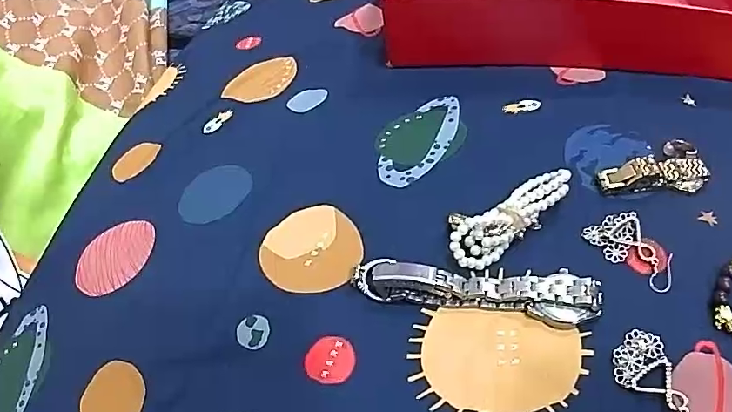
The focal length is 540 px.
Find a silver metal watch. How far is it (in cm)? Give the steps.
Position in the image: (565, 300)
Edges: (351, 279), (601, 302)
Apparent size = √((601 - 351)² + (302 - 279)²) = 251 px
Actual size ≈ 10.0 cm
Depth = focal length × actual size / apparent size = 540 × 10.0 / 251 = 21.5 cm
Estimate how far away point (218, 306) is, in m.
0.221
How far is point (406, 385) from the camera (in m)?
0.191
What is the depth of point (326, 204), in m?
0.249
